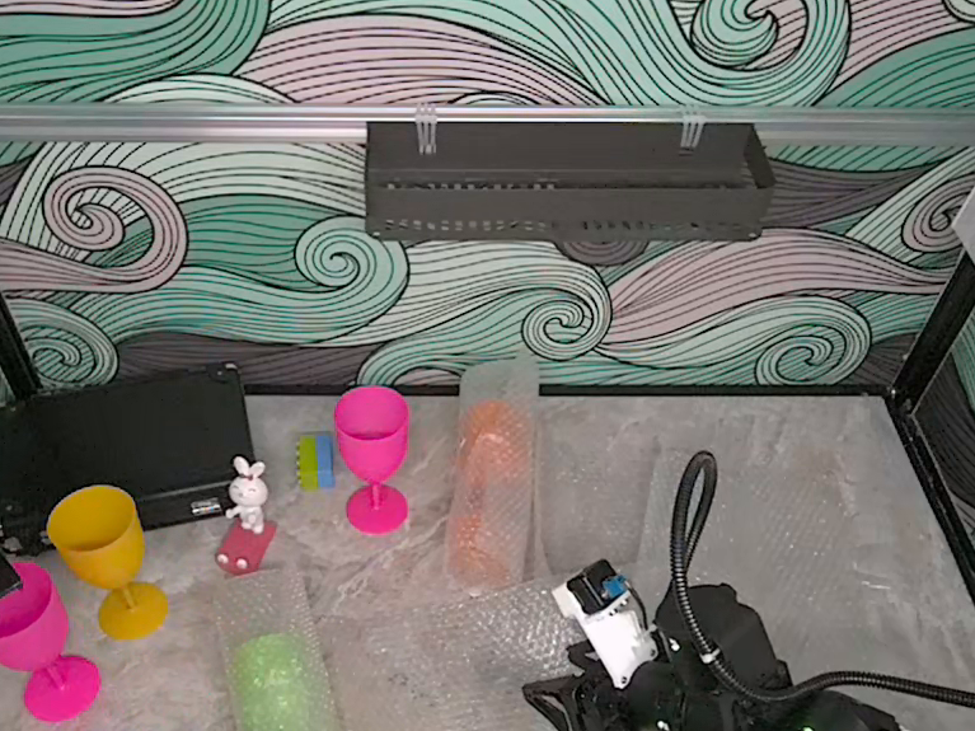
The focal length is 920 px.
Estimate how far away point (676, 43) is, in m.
0.924
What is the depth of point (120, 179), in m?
1.045
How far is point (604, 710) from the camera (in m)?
0.708
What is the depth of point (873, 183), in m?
1.046
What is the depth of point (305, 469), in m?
1.120
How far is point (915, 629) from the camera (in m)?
1.006
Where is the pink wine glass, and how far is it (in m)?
(374, 434), 0.970 m
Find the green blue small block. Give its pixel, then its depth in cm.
(313, 458), 114.0 cm
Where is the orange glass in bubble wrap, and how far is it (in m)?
(492, 509), 1.001 m
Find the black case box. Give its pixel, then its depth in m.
(182, 445), 1.184 m
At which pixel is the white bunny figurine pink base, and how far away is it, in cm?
(244, 546), 106.9 cm
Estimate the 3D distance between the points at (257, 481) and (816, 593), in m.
0.633
